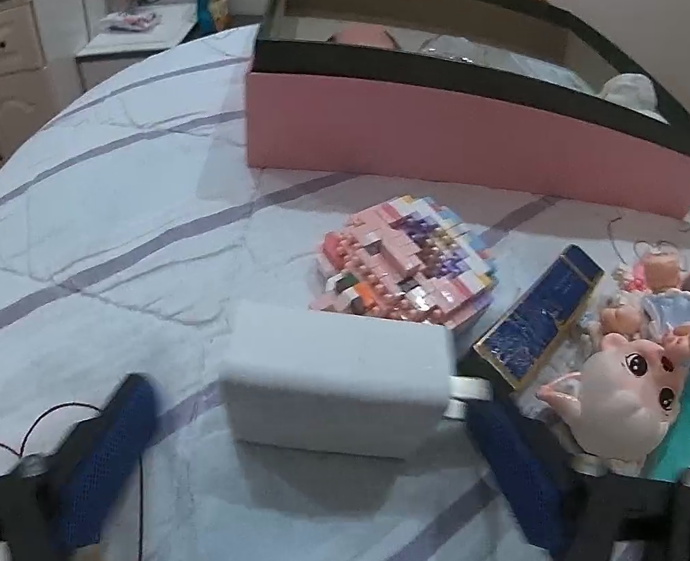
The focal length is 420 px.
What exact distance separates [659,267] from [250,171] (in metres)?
0.159

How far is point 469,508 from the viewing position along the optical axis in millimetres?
97

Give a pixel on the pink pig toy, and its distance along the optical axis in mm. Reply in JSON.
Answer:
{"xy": [624, 400], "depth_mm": 97}

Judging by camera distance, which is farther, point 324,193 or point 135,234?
point 324,193

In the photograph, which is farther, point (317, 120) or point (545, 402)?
point (317, 120)

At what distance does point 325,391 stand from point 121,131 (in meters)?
0.164

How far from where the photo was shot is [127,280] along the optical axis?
0.402ft

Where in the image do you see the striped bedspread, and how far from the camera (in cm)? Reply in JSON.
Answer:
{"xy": [99, 250], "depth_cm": 12.7}

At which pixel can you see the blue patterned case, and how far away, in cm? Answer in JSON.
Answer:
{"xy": [542, 322], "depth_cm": 12.5}

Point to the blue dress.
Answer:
(671, 298)

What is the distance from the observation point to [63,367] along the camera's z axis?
0.329ft

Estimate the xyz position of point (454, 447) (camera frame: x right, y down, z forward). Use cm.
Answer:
(3.1, 4.6, 10.7)

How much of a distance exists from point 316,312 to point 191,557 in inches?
2.64

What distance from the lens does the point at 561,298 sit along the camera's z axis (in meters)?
0.133

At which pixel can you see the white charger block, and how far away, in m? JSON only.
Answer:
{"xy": [341, 393], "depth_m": 0.080}

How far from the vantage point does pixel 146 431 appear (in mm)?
91

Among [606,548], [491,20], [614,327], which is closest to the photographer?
[606,548]

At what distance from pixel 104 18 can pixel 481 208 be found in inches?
47.84

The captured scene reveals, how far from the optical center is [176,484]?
8.9cm

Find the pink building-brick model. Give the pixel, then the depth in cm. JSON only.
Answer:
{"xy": [402, 267], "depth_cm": 11.7}

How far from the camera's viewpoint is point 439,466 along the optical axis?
10.3 cm

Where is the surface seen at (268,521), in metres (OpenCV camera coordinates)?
(-0.017, 0.058, 0.088)

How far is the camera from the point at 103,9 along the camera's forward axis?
2.814 feet
